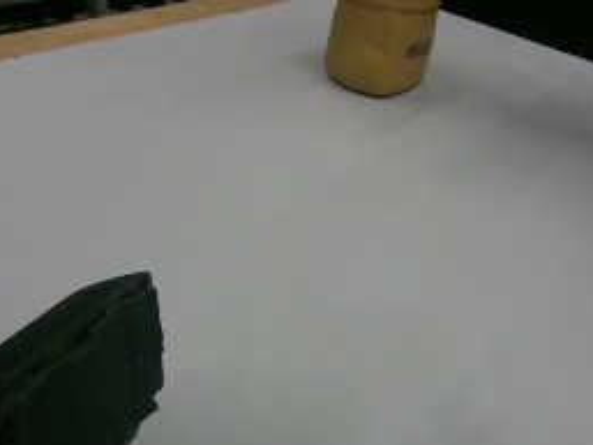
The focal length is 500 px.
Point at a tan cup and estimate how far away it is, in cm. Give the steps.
Position in the image: (381, 40)
Edges: (328, 48), (430, 48)
Span in the image = 430 - 328 = 102 px
Actual span: about 7.4 cm
Distance from the camera = focal length * actual span / span in the image = 500 * 7.4 / 102 = 36.3 cm
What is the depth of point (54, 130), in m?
0.281
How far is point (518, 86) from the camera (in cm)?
42.4
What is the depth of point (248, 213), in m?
0.250
